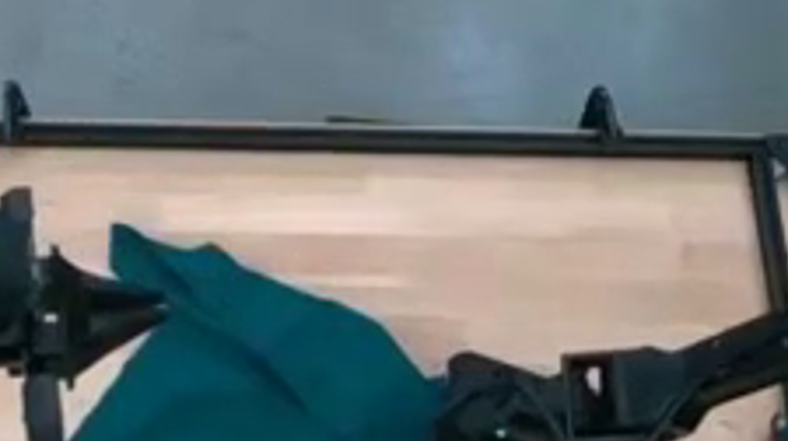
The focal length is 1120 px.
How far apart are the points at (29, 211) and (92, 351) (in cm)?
10.0
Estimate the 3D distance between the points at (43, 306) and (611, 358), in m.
0.431
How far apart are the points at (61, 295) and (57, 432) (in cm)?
10.8
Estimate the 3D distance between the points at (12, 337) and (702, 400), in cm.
48.4
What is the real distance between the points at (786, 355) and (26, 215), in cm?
50.5
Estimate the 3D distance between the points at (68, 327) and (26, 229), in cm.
6.5
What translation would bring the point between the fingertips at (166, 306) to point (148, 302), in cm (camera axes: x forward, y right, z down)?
-0.1, -1.1, -0.2
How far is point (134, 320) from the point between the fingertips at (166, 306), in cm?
2.9
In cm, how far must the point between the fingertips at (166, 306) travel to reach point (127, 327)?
3.5
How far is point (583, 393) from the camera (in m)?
0.865
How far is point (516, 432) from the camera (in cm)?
86.2
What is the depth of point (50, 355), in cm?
67.8
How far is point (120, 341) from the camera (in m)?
0.721
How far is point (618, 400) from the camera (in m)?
0.850
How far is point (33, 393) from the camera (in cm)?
65.2
